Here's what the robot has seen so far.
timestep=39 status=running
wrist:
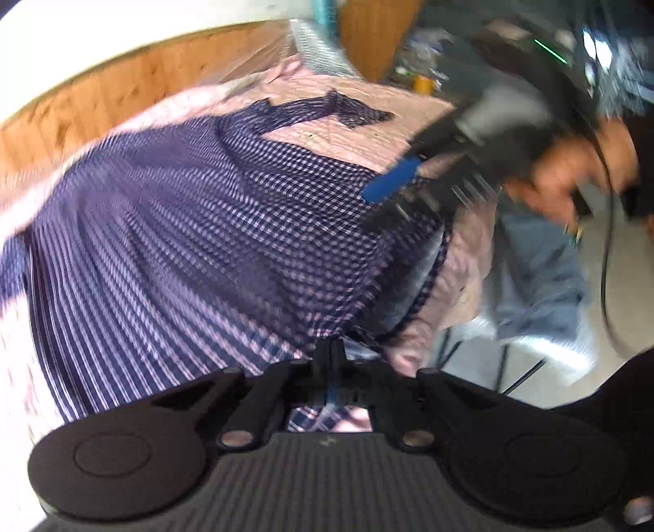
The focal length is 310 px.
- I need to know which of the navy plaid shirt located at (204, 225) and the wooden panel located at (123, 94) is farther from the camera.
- The wooden panel
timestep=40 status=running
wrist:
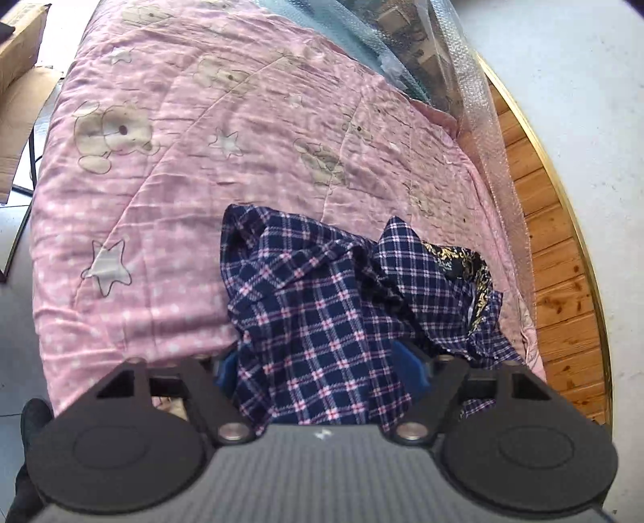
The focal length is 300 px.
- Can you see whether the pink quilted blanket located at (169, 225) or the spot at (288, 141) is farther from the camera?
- The spot at (288, 141)
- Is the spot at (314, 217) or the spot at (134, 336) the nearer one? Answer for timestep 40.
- The spot at (134, 336)
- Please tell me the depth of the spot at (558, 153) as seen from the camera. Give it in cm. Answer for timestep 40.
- 51.4 cm
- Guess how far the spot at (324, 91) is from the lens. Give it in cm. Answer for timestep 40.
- 31.9 cm
